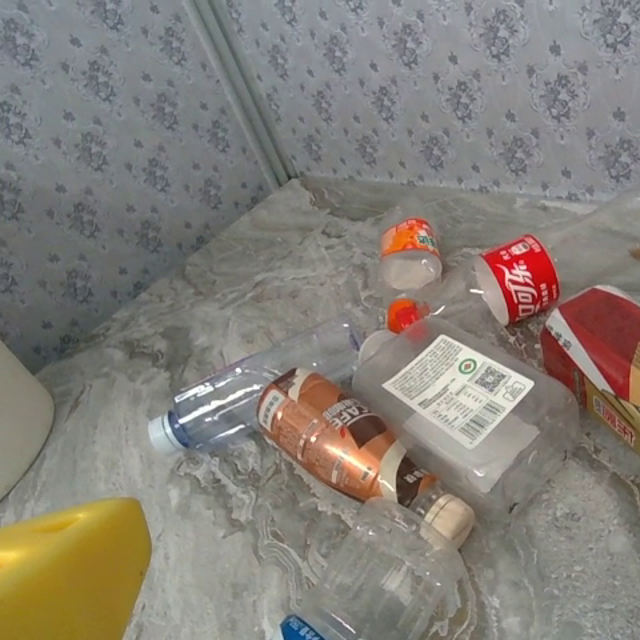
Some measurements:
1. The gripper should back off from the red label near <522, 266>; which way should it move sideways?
Left
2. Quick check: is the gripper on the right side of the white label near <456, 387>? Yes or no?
No
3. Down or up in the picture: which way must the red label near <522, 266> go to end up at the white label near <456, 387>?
Down
